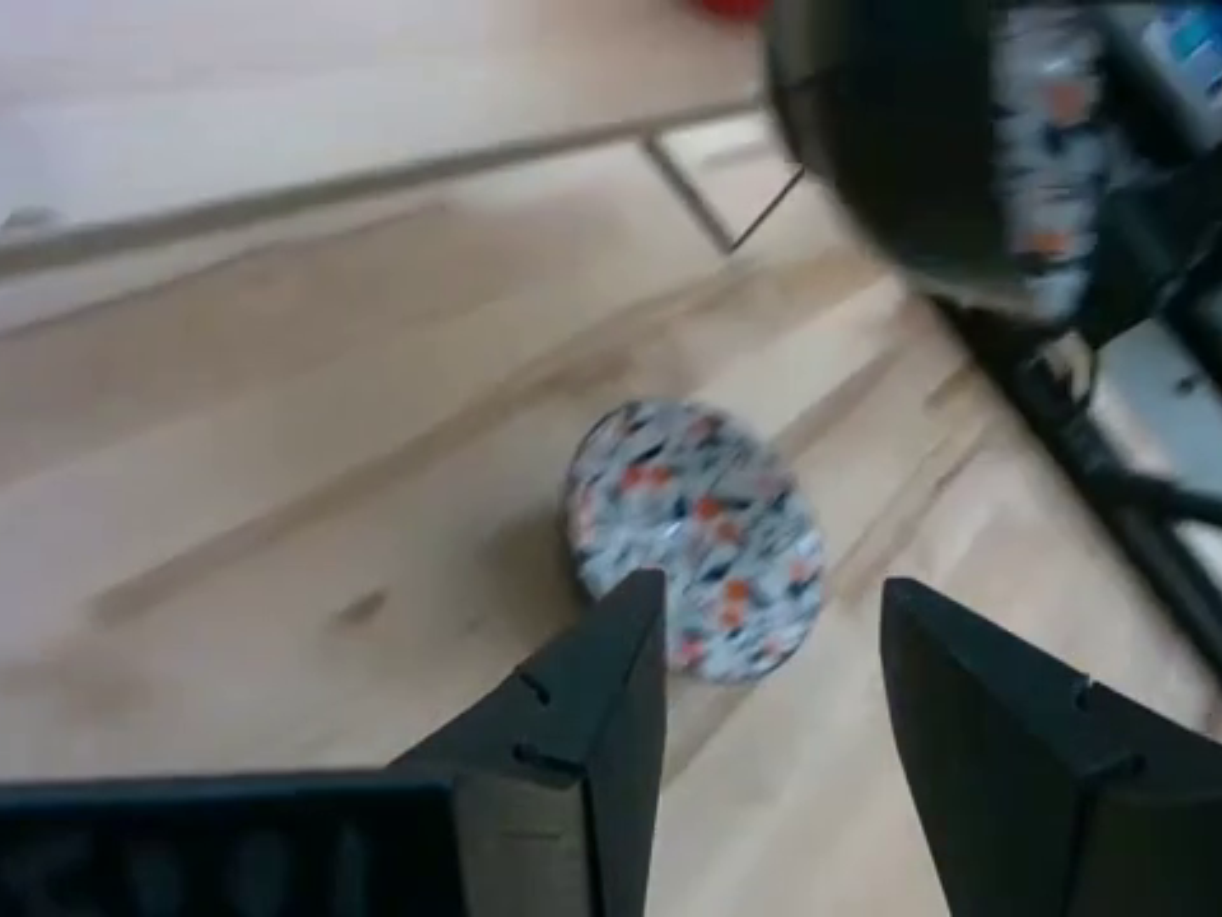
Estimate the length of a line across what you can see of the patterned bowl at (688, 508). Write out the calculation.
True size ≈ 12.3 cm
Edges: (586, 436), (805, 634)
Size in the image = √((805 - 586)² + (634 - 436)²) = 295 px
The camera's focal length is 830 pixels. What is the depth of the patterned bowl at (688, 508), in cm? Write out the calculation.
Depth = focal length × true size / size in the image = 830 × 12.3 / 295 = 34.6 cm
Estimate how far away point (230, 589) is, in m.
0.279
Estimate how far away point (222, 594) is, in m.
0.278
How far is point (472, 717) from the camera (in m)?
0.067
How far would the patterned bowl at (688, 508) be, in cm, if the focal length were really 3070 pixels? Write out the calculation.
Depth = focal length × true size / size in the image = 3070 × 12.3 / 295 = 128.0 cm
